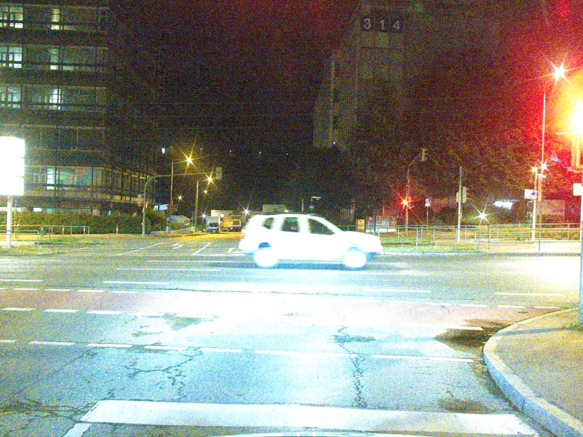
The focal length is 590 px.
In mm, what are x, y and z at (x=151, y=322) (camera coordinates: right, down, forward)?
(-2053, 1450, 8672)

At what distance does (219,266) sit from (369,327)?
33.6ft

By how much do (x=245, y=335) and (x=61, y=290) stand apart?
5.86 metres

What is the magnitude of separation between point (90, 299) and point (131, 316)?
82.5 inches

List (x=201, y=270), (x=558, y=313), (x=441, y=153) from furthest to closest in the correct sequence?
(x=441, y=153) > (x=201, y=270) > (x=558, y=313)

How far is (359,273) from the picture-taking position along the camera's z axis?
16687 mm

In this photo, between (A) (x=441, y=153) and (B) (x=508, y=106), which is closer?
(B) (x=508, y=106)

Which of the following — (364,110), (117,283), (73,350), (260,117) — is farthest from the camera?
(364,110)

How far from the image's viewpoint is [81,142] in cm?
5903

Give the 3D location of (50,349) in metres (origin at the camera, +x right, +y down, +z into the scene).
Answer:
(-2.77, 1.43, 6.80)

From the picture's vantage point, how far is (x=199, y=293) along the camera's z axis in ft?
39.2

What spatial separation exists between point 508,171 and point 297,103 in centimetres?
2923

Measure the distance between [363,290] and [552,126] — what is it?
4245 centimetres

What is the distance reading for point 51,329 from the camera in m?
7.92

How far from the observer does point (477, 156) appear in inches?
2027

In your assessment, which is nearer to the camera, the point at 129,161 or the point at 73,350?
the point at 73,350

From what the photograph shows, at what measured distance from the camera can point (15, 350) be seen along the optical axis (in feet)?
21.9

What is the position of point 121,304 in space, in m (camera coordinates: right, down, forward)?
(-2.94, 1.42, 10.26)

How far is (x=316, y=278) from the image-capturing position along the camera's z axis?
15.4m

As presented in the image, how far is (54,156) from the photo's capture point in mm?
58899

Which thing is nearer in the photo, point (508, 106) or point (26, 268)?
point (26, 268)

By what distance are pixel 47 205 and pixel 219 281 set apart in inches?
1983

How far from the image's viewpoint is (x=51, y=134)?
59.1 meters
